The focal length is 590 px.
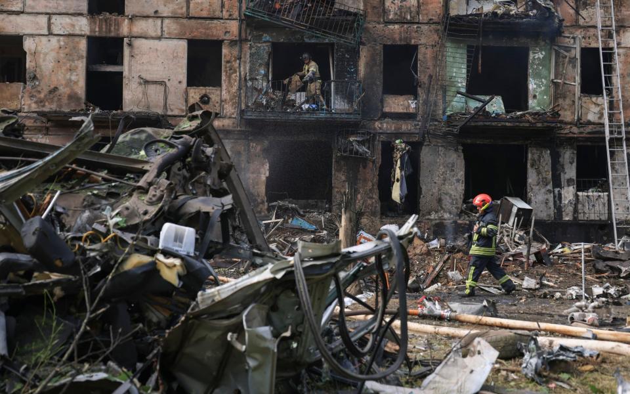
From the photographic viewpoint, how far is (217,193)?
6.05 meters

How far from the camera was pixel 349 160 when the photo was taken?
1902 cm

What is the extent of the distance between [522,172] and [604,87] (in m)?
3.89

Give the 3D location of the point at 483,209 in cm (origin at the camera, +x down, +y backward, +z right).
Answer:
(24, -1080, 311)

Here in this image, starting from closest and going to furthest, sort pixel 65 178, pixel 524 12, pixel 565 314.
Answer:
pixel 65 178, pixel 565 314, pixel 524 12

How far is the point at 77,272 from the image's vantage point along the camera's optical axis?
3.96 metres

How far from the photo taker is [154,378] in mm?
3943

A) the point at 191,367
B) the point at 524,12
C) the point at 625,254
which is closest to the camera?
the point at 191,367

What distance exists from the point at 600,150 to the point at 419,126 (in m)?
6.36

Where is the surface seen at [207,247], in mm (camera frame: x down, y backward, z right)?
(438, -5043, -925)

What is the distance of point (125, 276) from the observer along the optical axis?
400 cm

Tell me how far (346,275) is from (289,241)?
12.3 m

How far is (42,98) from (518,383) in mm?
17600

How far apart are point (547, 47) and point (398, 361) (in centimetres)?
1768

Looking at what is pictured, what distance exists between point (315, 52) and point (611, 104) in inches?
394

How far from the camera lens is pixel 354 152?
18781 mm

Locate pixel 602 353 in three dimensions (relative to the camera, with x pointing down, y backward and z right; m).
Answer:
(1.69, -6.31, 3.09)

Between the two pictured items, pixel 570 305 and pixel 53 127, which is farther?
pixel 53 127

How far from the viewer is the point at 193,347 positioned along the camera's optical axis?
3930 millimetres

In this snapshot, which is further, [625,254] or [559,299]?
[625,254]

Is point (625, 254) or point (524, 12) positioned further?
point (524, 12)

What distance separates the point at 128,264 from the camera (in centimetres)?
402

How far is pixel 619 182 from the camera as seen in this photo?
18594mm
